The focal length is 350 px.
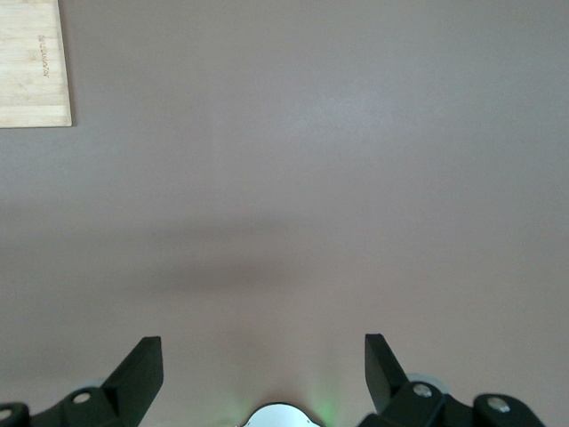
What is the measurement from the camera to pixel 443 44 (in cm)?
59.8

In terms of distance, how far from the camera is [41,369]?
0.719 meters

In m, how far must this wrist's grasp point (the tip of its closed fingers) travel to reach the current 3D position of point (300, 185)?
0.495

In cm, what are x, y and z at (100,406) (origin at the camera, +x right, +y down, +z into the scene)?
(-5.5, 5.6, 10.0)

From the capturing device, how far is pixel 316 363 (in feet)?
2.295

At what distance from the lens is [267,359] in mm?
701

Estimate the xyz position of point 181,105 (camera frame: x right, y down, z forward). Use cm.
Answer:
(-19.2, -20.0, 62.7)

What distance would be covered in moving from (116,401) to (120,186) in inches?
24.12

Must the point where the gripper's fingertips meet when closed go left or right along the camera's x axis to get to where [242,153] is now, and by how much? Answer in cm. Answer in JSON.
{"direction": "left", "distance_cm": 7.2}

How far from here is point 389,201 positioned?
0.644m

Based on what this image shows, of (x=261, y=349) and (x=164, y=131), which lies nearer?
(x=164, y=131)

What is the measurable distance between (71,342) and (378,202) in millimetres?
686

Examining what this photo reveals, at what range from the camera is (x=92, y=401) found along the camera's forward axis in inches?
4.03

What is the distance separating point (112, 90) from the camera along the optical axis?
24.67 inches

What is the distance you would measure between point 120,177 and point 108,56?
219 mm

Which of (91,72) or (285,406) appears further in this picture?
(285,406)

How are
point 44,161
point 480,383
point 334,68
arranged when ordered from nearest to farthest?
point 334,68 < point 44,161 < point 480,383

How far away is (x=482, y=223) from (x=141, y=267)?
0.662 meters

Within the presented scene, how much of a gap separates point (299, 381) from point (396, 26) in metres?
0.701

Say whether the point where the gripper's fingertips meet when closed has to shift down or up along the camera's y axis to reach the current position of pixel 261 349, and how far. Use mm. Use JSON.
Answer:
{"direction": "down", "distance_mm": 213}

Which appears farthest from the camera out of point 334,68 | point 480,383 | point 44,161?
point 480,383

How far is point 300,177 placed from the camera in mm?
642

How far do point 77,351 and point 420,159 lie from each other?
78.7 cm

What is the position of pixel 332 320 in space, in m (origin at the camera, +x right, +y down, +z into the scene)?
(0.092, 0.211, 0.684)

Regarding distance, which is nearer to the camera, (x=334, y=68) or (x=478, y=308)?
(x=334, y=68)

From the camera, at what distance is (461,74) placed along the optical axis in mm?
605

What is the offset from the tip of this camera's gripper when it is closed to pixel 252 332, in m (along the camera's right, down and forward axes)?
(-0.057, 0.177, 0.529)
